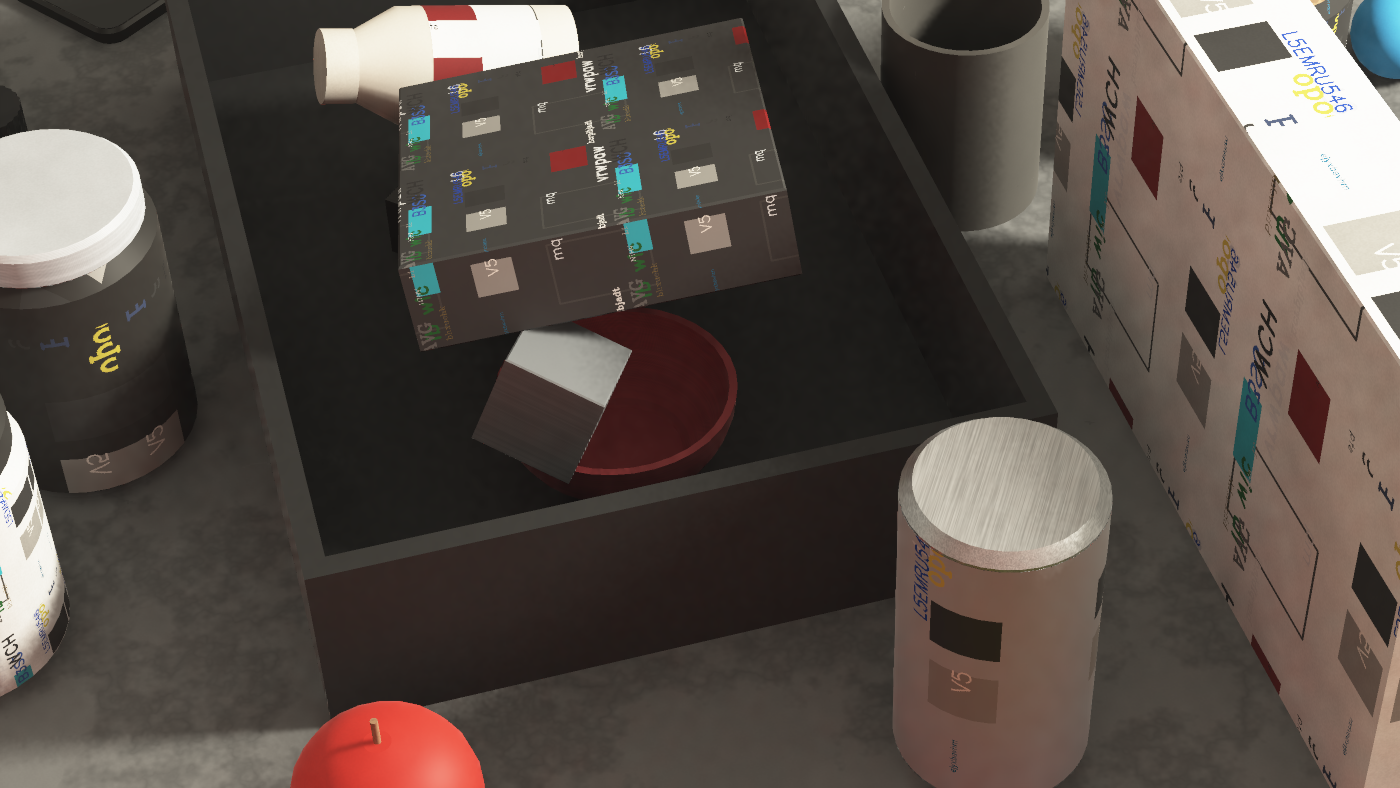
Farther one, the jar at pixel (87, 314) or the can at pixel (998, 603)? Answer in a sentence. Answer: From the camera's viewpoint, the farther of the jar at pixel (87, 314) and the can at pixel (998, 603) is the jar.
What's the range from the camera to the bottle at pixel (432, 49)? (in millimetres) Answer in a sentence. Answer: In camera coordinates, the bottle at pixel (432, 49) has a depth of 1099 millimetres.
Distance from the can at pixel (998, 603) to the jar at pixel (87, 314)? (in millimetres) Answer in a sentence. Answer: The distance of the jar at pixel (87, 314) from the can at pixel (998, 603) is about 344 millimetres.
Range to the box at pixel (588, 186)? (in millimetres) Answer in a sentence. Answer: From the lens, the box at pixel (588, 186) is about 980 millimetres away.
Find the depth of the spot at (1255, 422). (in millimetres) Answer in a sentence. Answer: The spot at (1255, 422) lies at roughly 921 millimetres from the camera.
